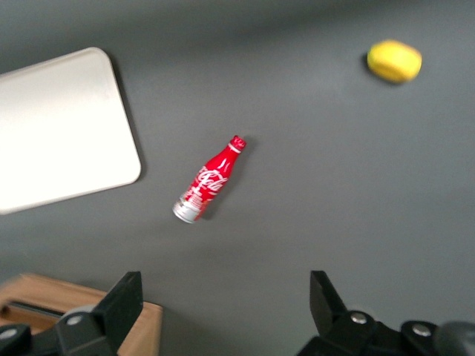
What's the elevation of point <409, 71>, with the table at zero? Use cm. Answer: 4.4 cm
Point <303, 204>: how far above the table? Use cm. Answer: 0.0 cm
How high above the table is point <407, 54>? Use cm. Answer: 4.8 cm
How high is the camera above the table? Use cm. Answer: 54.8 cm
